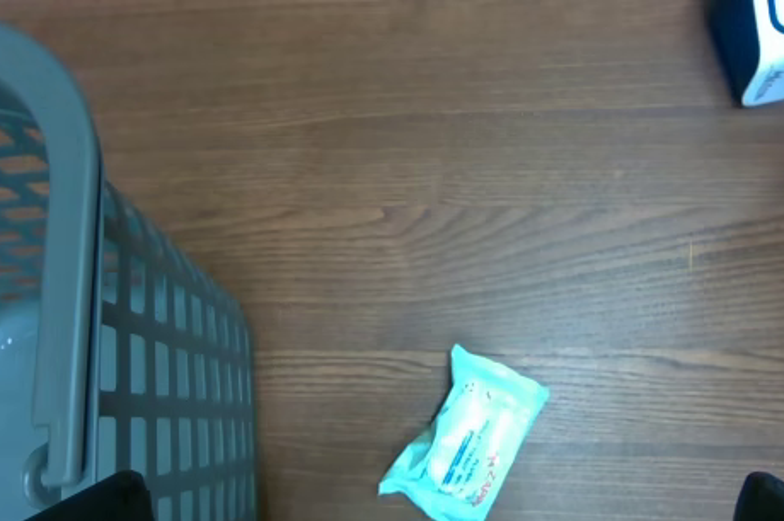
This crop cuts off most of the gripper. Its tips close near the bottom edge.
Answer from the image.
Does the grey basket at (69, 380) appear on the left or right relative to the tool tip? Left.
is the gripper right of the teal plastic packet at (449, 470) No.
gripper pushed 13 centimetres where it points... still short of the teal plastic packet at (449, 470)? Yes.
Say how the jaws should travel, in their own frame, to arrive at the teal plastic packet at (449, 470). Right 1.1 centimetres; down 20.8 centimetres; forward 23.5 centimetres.
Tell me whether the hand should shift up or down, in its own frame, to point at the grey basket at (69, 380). Down.
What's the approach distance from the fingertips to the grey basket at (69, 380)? 7.0 centimetres.
